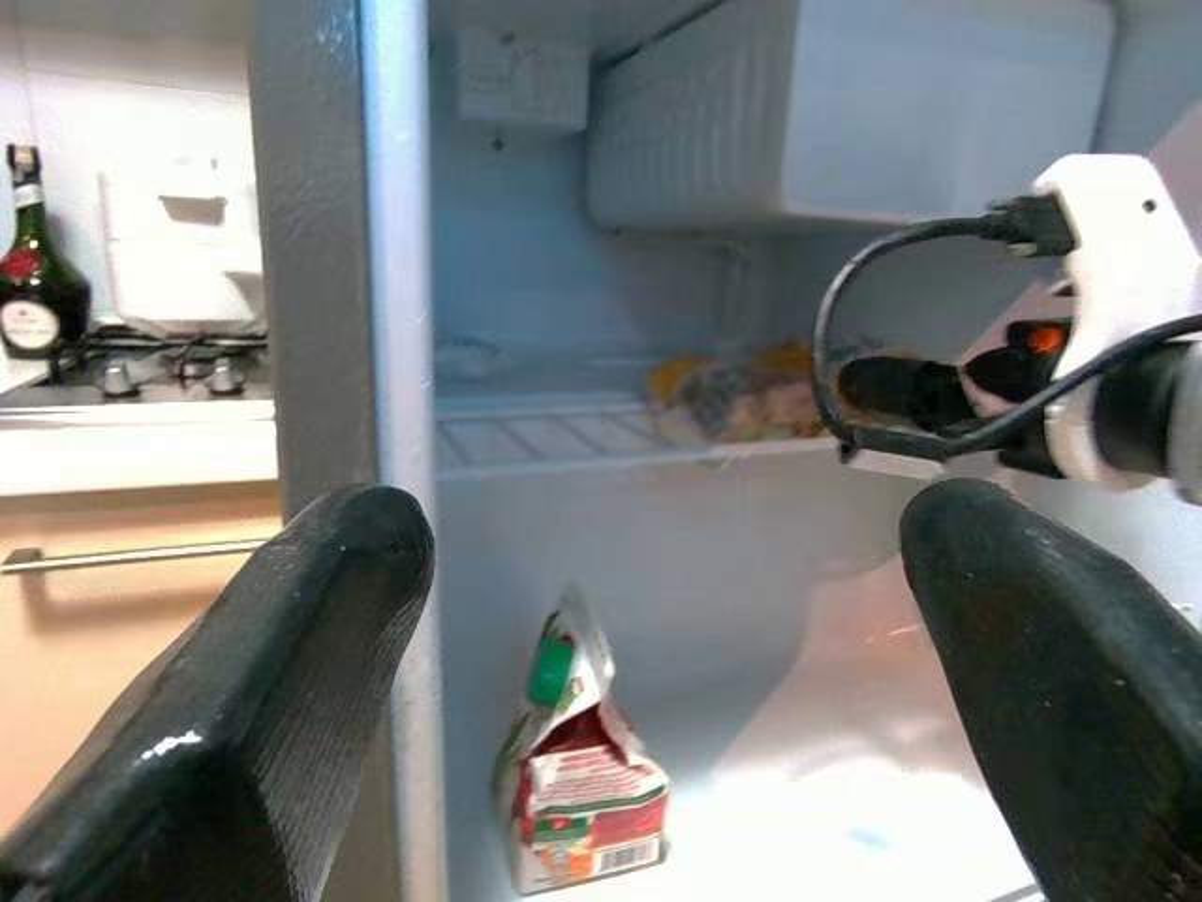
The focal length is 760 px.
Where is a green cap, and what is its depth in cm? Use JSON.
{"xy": [553, 662], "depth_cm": 35.0}
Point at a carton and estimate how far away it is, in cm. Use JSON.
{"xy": [577, 788], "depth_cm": 32.9}
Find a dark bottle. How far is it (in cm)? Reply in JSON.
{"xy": [44, 290], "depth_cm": 80.3}
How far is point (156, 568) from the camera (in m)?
0.580
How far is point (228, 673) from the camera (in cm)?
6.0
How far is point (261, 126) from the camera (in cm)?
18.0
